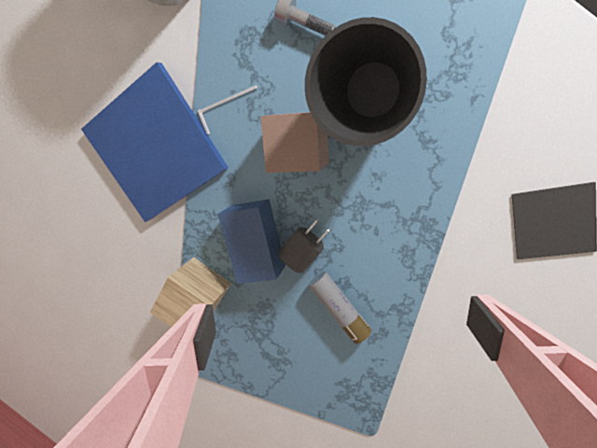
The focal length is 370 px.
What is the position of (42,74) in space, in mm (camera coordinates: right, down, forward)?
(-248, -145, 360)

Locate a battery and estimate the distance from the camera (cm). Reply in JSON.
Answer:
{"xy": [340, 307], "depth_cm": 33.3}

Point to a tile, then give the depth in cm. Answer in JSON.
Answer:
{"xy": [555, 221], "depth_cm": 28.7}

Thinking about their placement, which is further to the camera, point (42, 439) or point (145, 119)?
point (42, 439)

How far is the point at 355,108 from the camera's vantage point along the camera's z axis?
0.294 meters

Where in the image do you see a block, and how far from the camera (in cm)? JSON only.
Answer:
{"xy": [293, 143], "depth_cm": 27.6}

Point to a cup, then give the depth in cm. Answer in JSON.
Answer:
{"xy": [366, 81], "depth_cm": 28.6}

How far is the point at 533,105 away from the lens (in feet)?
0.887

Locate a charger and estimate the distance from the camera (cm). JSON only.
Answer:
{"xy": [301, 248], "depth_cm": 32.1}

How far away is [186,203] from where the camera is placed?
362mm

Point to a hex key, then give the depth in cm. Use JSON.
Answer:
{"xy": [222, 102], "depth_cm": 32.0}

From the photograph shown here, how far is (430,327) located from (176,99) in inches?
12.04

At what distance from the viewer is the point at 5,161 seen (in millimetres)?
403

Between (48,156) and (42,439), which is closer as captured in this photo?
(48,156)

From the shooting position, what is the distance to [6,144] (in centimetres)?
39.5

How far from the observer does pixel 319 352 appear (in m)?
0.377

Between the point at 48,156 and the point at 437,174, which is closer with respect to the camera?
the point at 437,174

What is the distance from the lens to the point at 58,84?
0.359 meters

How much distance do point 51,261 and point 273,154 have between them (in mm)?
321

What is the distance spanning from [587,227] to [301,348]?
26.9cm

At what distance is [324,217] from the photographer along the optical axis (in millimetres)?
332

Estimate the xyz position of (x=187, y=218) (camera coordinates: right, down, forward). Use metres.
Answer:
(-0.110, -0.005, 0.367)

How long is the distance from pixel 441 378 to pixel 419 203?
0.176 metres
